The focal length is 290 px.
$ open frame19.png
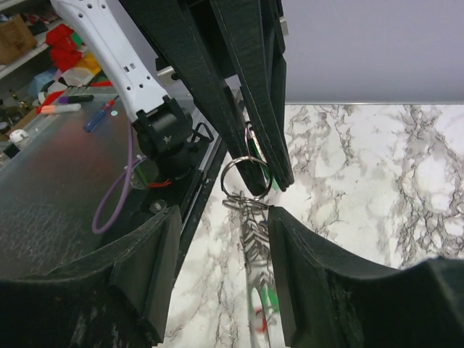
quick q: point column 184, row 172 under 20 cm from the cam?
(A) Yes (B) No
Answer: (B)
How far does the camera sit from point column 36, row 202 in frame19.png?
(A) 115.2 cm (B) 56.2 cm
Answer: (B)
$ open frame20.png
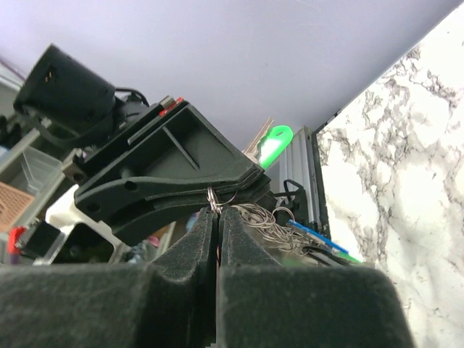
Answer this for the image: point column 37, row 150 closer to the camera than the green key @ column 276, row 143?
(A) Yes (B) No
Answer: (B)
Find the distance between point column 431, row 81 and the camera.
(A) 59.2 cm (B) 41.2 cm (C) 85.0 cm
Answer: (B)
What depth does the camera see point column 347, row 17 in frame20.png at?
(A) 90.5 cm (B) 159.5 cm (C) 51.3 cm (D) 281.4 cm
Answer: (C)
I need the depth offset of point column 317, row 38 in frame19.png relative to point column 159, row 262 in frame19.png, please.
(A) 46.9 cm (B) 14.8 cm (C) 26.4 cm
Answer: (A)
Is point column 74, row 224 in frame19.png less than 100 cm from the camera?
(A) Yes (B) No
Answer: (A)
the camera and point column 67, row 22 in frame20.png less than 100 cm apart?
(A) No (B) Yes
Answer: (B)
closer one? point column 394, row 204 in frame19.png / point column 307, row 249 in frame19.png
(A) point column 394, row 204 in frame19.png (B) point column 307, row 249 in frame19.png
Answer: (B)
